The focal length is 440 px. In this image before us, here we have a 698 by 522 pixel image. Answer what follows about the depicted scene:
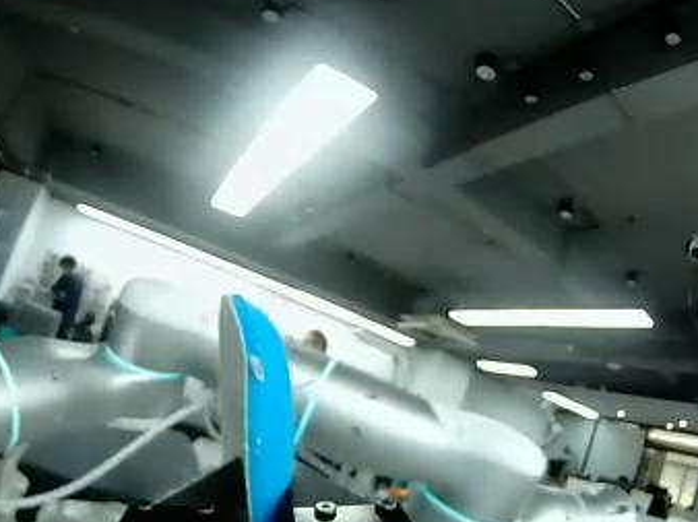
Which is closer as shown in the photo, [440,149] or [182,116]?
[440,149]

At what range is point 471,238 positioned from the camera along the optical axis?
3.71m

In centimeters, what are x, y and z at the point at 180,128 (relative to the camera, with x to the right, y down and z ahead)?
(-139.4, -117.2, 344.7)

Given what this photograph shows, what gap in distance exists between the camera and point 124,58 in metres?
2.70

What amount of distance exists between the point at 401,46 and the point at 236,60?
1097 mm

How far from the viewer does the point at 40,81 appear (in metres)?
3.10

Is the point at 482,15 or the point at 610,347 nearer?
the point at 482,15

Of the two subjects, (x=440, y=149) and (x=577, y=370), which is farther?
(x=577, y=370)

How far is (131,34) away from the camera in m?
2.44

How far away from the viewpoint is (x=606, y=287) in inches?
139.68

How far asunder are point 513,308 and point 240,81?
3.14m

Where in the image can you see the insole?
(257,485)

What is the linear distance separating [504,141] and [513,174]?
32.20 inches

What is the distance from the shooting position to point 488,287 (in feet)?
14.66

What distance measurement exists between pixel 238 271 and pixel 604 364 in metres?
4.74

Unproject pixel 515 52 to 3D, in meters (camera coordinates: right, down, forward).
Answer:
(0.896, -1.073, 1.963)

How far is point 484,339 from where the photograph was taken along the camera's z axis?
527.9cm

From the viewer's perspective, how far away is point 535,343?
498.1cm
